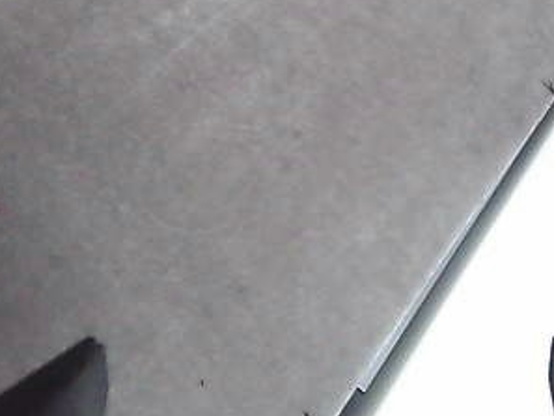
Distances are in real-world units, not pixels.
the spot at pixel (155, 150) distance from the spot at pixel (275, 83): 6.4 cm
the spot at pixel (135, 295) or the spot at pixel (275, 83) farther away: the spot at pixel (275, 83)
depth reading for the spot at pixel (295, 140): 36.0 cm
farther from camera (the spot at pixel (349, 334) vs the spot at pixel (497, 150)): the spot at pixel (497, 150)
the spot at pixel (155, 150) distance from viewpoint: 33.3 cm
the spot at pixel (353, 280) observed depth: 35.1 cm
